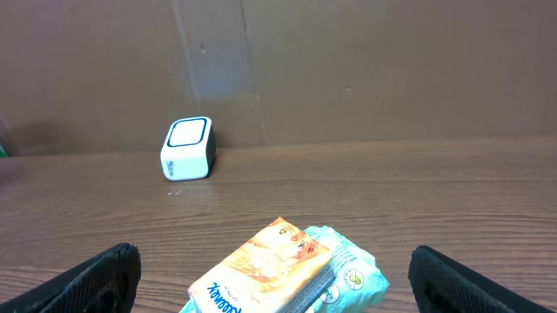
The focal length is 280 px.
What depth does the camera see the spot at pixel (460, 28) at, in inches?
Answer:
About 19.0 in
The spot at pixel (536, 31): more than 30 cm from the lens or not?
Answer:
Yep
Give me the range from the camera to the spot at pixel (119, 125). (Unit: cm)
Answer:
About 72.2 cm
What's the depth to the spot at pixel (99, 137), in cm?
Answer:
About 75.4 cm
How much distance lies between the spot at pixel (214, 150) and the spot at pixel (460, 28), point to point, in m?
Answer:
About 0.519 m
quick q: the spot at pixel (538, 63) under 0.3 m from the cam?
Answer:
Nope
